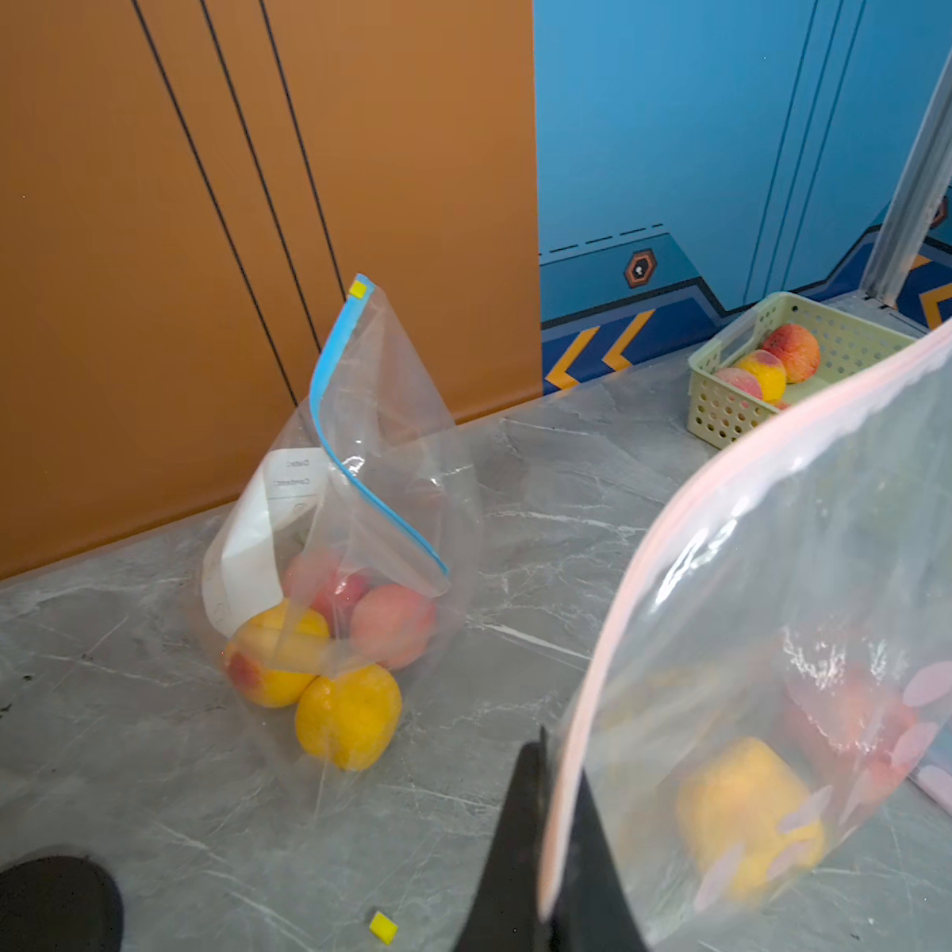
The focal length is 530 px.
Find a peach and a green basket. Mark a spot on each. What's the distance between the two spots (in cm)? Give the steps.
Peach: at (793, 345), depth ≈ 61.8 cm
Green basket: at (857, 342), depth ≈ 61.4 cm
Gap across the image ≈ 7.2 cm
Depth gap = 61.8 − 61.4 = 0.4 cm
Distance = √(gap across the image² + depth gap²) = √(7.2² + 0.4²) = 7.2 cm
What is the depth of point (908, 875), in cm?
32.8
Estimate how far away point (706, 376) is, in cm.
53.6
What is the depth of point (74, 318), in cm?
41.0
